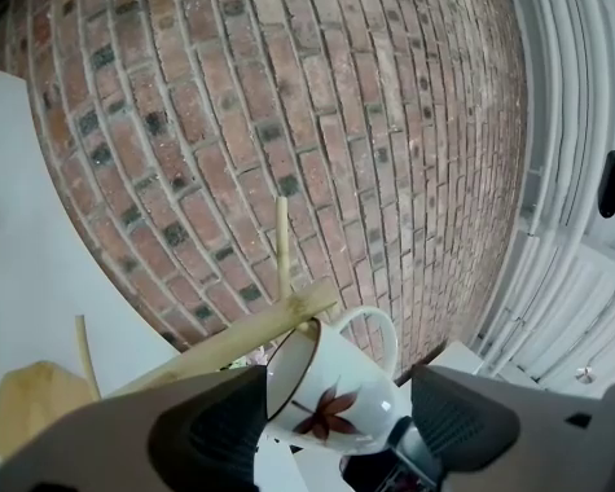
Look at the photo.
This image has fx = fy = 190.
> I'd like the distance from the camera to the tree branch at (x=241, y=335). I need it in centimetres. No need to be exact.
about 11 centimeters
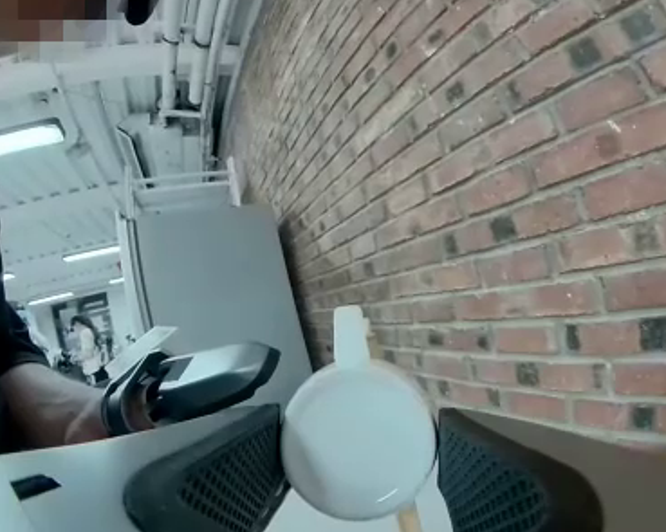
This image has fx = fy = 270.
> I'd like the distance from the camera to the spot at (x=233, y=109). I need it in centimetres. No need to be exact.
about 166 centimeters
